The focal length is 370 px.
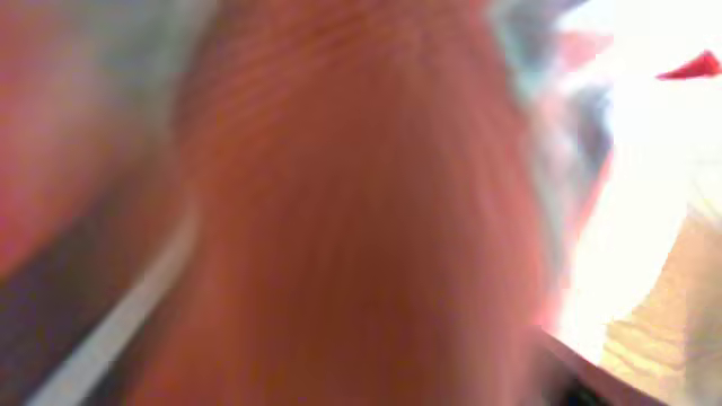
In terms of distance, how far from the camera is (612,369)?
0.425m

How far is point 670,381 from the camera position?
1.688ft

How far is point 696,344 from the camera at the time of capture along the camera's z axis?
539mm

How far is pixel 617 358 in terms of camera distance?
42.5 centimetres

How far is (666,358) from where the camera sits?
1.618 feet
